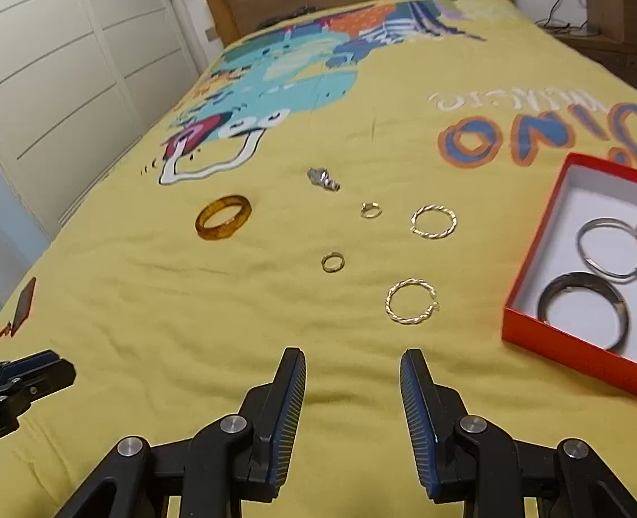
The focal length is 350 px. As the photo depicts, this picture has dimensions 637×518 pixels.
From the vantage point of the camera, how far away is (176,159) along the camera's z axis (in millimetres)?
662

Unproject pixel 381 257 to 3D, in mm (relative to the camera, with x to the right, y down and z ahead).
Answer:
(54, -1, 294)

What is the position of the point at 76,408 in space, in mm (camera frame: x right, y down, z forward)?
(-278, 162, 297)

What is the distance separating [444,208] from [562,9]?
6.159 feet

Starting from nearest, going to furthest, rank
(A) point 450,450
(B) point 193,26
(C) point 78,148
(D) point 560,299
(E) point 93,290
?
(A) point 450,450 → (D) point 560,299 → (E) point 93,290 → (C) point 78,148 → (B) point 193,26

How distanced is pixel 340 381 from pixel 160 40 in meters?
2.052

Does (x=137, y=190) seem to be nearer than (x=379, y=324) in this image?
No

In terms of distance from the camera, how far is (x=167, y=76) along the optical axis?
1622 millimetres

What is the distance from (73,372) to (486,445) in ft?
0.801

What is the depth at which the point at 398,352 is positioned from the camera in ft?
0.750

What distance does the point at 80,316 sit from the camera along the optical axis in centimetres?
40.8

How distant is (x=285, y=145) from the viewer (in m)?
0.510

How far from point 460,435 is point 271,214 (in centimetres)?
35.0

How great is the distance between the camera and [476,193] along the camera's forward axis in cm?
31.4

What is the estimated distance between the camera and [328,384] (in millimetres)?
229

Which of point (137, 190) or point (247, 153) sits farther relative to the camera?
point (137, 190)

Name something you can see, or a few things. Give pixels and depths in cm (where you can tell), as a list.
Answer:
- dark bangle [585, 310]
- amber bangle [224, 218]
- twisted gold hoop [410, 302]
- yellow dinosaur-print bedspread [242, 313]: 30.5 cm
- red jewelry box [531, 279]: 22.6 cm
- silver trinket [325, 178]: 41.1 cm

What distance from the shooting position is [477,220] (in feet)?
0.946
